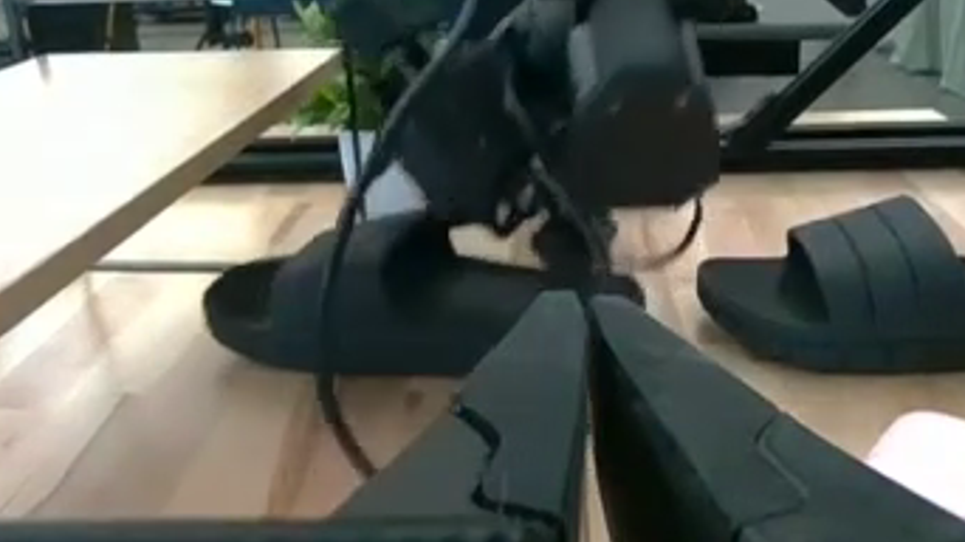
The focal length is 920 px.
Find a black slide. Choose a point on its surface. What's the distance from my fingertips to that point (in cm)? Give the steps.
Where the fingertips would meet: pixel (586, 333), depth ≈ 11.0 cm
Black slide: pixel (873, 303), depth ≈ 47.8 cm
Ahead = object depth − fingertip depth = 47.8 − 11.0 = 36.8 cm
Right of the fingertips ≈ 18.5 cm
Down from the fingertips ≈ 4.9 cm
Total distance = √(ahead² + right² + down²) = √(36.8² + 18.5² + 4.9²) = 41.5 cm
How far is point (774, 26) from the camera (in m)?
1.042
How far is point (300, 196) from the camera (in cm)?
75.3
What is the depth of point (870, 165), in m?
0.767
